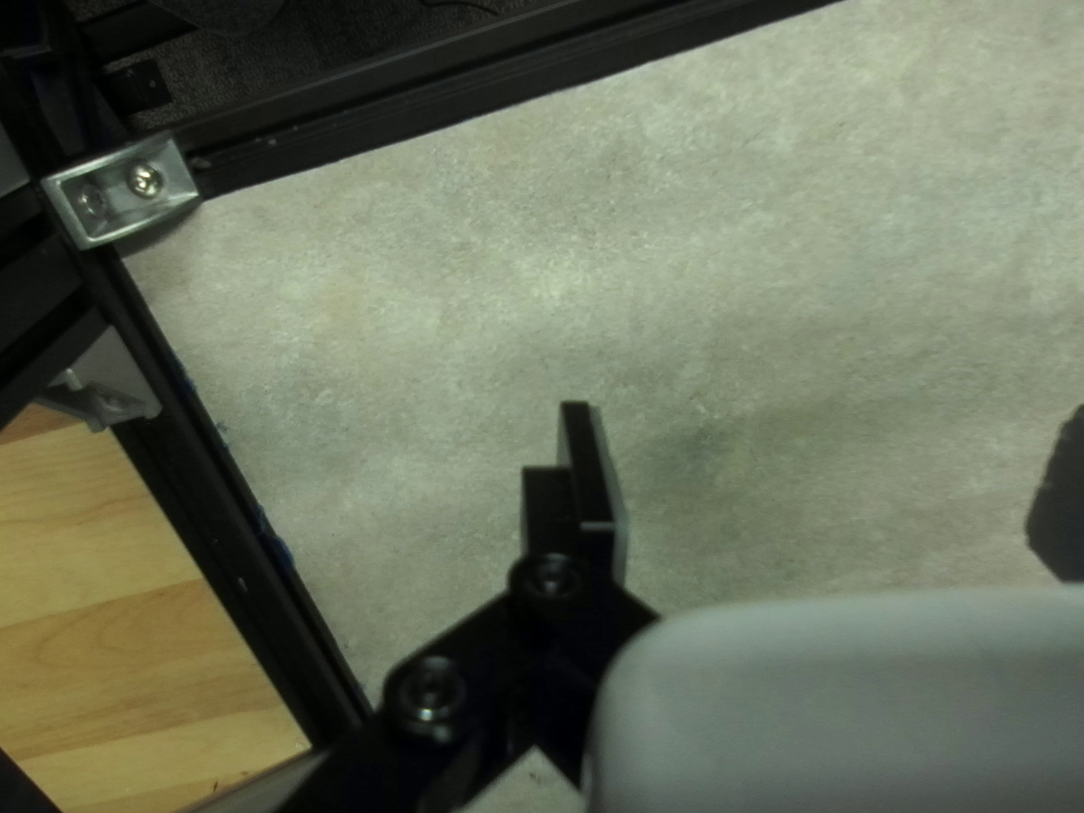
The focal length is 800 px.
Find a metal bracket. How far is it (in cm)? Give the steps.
Pixel: (120, 193)
Endpoints: (59, 217), (187, 164)
Size in the image = √((187 − 59)² + (217 − 164)²) = 139 px
Real size ≈ 3.4 cm
Depth = focal length × real size ÷ size in the image = 800 × 3.4 ÷ 139 = 19.6 cm
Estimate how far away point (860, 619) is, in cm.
7.9
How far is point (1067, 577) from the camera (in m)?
0.142
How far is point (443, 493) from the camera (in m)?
0.272
